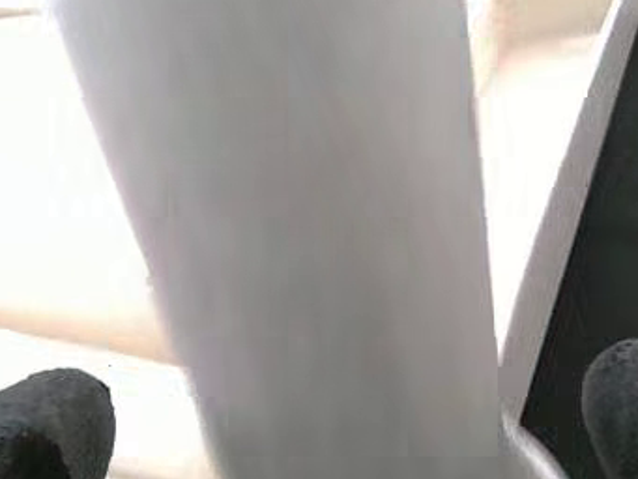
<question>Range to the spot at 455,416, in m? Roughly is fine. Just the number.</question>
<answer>0.08</answer>
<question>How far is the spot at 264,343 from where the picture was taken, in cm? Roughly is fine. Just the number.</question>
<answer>7</answer>
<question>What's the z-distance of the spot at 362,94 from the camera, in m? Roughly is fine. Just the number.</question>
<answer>0.06</answer>
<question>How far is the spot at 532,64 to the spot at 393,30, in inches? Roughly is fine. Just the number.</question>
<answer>10</answer>
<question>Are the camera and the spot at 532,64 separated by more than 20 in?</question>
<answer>no</answer>
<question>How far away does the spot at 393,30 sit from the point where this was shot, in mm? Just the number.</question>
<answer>65</answer>
